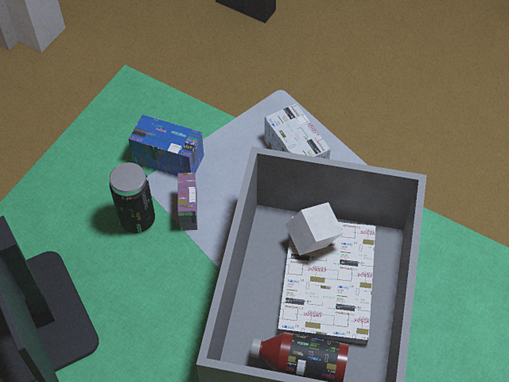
What's the grasp width for the cube at column 313, row 228 (m)? 0.08
I'm curious how long the box at column 166, row 146 is. [m] 0.14
Taking depth into account, what's the distance between the book at column 331, row 288 and the cube at column 313, row 228 (m)? 0.11
